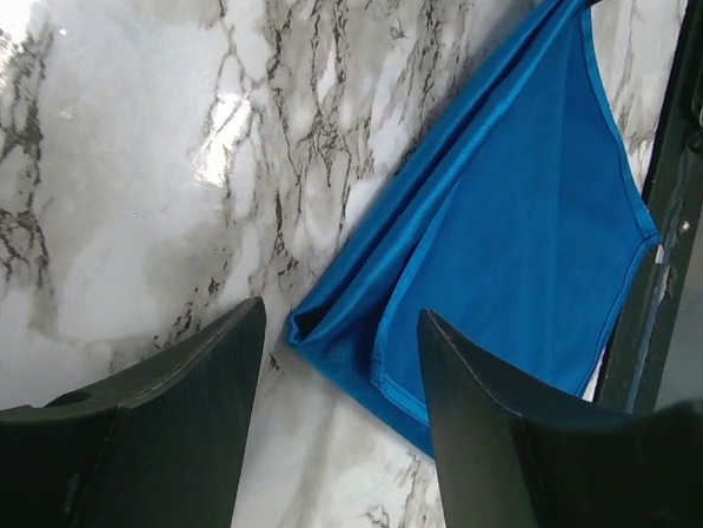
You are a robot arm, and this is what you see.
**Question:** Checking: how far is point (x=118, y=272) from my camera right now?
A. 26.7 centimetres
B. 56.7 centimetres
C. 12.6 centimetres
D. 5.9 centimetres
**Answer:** C.

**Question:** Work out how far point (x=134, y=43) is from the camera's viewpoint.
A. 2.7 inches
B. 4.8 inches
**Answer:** B.

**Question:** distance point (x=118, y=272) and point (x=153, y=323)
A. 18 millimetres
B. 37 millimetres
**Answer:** A.

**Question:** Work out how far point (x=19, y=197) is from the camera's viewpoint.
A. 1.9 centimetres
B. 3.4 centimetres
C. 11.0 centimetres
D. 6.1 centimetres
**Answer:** C.

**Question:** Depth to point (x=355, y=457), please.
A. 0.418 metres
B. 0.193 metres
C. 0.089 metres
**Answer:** B.

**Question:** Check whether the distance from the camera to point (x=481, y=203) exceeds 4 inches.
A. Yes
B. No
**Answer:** A.

